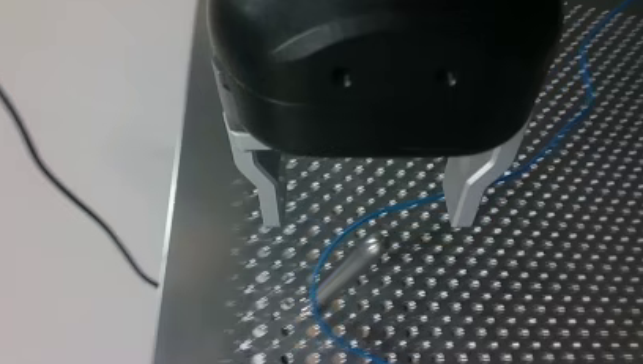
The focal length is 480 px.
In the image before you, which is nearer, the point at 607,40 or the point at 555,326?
the point at 555,326

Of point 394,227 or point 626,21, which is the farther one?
point 626,21

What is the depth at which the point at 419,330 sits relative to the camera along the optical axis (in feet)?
1.240

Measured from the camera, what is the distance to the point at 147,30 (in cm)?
44.5

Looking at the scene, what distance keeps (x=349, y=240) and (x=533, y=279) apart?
17.1cm

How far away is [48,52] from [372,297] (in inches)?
13.49

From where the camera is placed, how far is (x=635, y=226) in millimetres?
471

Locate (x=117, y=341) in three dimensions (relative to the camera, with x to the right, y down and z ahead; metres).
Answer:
(-0.142, 0.111, 0.334)

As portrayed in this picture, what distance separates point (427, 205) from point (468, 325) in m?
0.107

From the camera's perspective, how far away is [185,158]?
395 millimetres

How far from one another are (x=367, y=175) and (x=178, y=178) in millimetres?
160

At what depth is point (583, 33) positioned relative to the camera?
1.870 ft

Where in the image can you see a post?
(347,271)

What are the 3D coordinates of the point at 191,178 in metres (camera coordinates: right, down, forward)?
(-0.105, -0.002, 0.388)

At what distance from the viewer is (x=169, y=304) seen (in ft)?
1.131

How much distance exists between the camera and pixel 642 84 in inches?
21.96

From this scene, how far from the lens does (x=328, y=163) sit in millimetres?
423

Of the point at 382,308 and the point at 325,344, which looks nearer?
the point at 325,344
